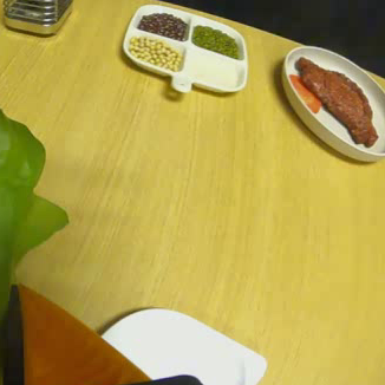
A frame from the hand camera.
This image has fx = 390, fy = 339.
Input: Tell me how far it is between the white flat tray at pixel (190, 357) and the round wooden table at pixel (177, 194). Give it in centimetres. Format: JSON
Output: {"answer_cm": 16.2}
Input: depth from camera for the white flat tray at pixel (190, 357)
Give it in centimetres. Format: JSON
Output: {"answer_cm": 26.7}
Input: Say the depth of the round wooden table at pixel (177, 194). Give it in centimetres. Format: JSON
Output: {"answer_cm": 35.4}
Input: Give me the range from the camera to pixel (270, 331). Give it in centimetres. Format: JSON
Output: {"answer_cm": 31.1}
